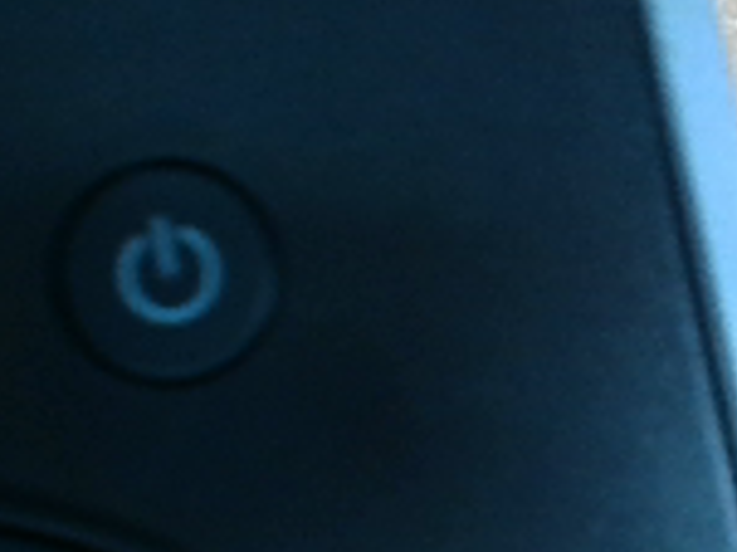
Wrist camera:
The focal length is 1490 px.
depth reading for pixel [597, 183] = 0.088 m
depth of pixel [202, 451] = 0.079 m
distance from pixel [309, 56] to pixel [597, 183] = 0.018 m
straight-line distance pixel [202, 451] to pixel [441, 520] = 0.014 m
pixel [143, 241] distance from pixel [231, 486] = 0.014 m
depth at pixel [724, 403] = 0.088 m
